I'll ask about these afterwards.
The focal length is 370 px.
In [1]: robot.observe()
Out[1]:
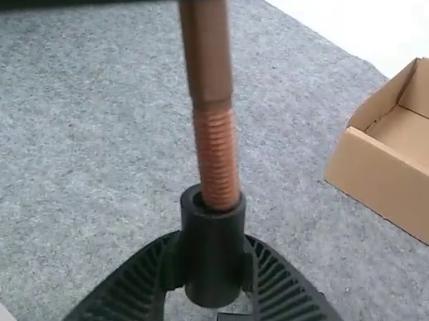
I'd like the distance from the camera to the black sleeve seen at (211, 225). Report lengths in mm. 109 mm
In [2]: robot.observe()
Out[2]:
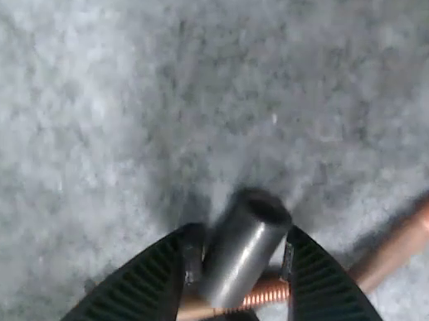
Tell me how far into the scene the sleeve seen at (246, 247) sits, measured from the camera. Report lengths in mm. 105 mm
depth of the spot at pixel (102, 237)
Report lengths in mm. 119 mm
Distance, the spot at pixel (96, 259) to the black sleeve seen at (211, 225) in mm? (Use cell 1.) 206 mm
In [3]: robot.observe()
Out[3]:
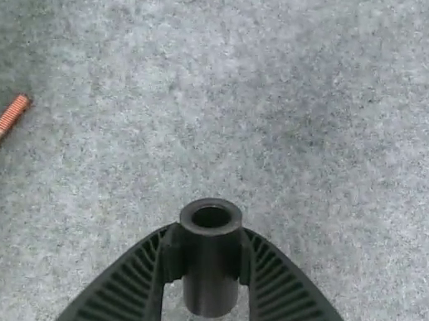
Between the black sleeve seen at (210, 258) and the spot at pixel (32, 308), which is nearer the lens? The black sleeve seen at (210, 258)
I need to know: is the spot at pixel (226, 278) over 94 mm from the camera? Yes
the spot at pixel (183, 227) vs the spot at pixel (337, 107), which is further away The spot at pixel (337, 107)
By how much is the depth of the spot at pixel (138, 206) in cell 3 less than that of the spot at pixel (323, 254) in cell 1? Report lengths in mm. 42 mm
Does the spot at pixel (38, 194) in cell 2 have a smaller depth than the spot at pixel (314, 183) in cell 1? Yes
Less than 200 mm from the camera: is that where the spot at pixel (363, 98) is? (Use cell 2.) Yes
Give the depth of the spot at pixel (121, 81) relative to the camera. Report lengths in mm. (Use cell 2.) 97 mm
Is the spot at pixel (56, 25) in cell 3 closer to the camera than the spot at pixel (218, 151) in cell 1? No
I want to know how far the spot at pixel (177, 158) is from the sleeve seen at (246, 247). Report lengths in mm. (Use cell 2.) 32 mm
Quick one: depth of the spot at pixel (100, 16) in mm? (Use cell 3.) 278 mm
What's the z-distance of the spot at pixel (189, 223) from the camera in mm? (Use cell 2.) 118 mm
